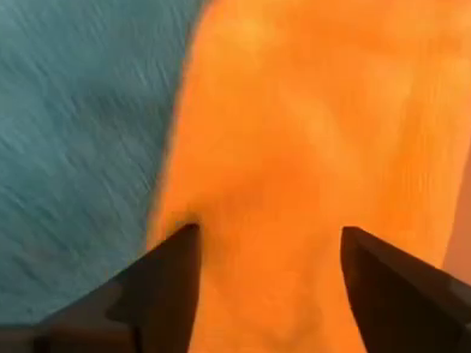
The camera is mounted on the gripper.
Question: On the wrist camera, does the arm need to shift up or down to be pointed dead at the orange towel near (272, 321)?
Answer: down

